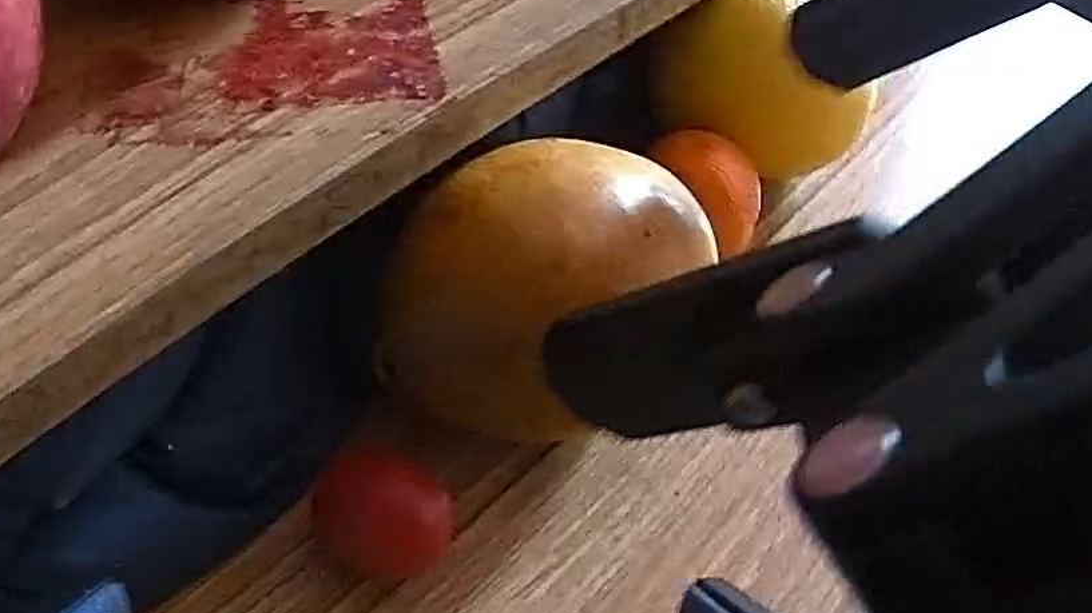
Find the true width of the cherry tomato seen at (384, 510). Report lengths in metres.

0.026 meters

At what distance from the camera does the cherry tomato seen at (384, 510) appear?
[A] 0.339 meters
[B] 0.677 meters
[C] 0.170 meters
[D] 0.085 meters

[C]

